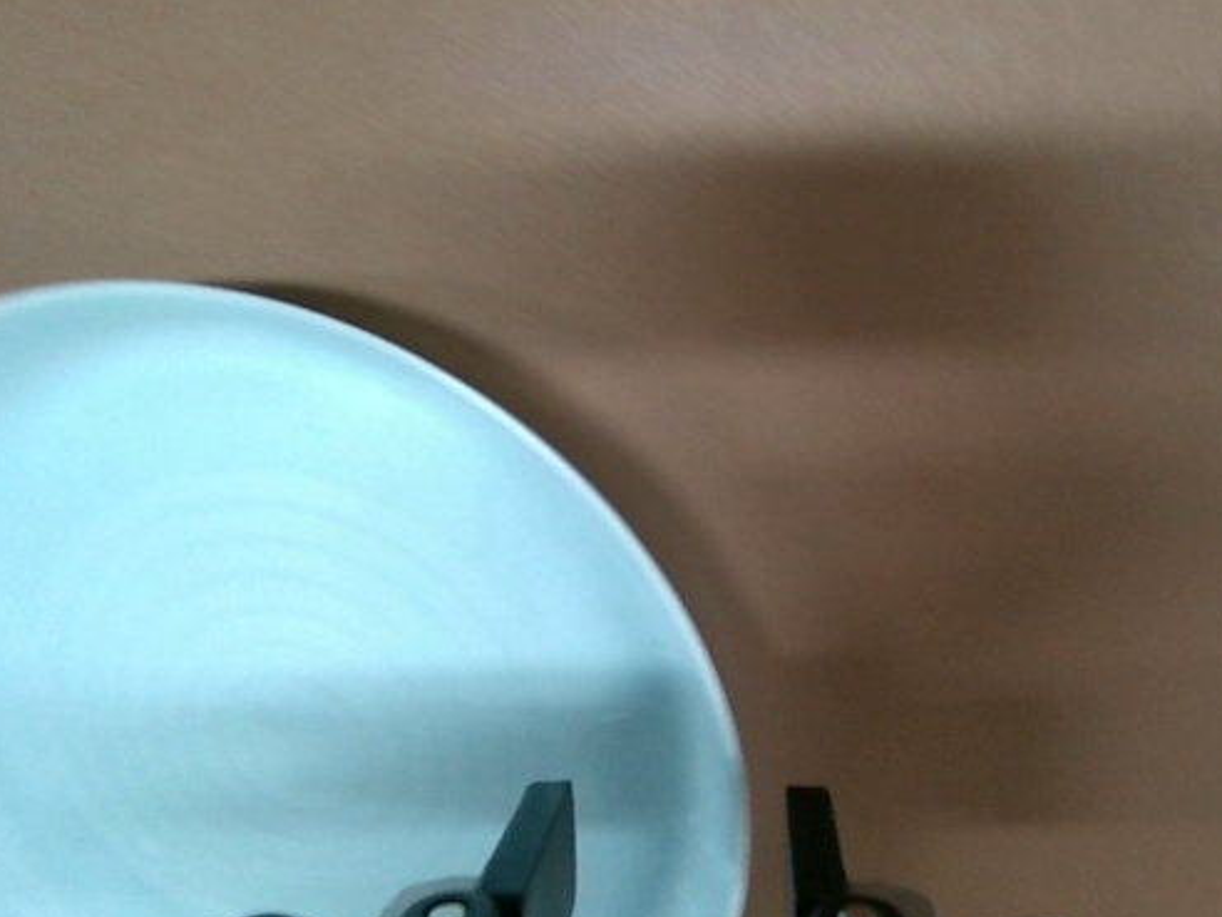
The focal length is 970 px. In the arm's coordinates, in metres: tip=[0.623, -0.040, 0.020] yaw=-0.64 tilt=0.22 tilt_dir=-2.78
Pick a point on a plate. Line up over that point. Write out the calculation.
Plate: pixel (284, 605)
Spot straight below the gripper: (693, 804)
Error right in the picture ≈ -0.076 m
Error up in the picture ≈ 0.035 m
Picture right, in the arm's axes = (cos(yaw), sin(yaw)) = (cos(-0.64), sin(-0.64)) = (0.802, -0.597)
Picture up, in the arm's axes = (-sin(yaw), cos(yaw)) = (0.597, 0.802)
Move = error right × picture right + error up × picture up = -0.076 × (0.802, -0.597) + 0.035 × (0.597, 0.802) = (-0.040, 0.073) m
Goal = tip + move = (0.623, -0.040) + (-0.040, 0.073) = (0.583, 0.033) m
Length of the move = √((-0.040)² + 0.073²) = 0.083 m
Lined up before the move (within 0.02 m)? 0.083 ≥ 0.02, so no
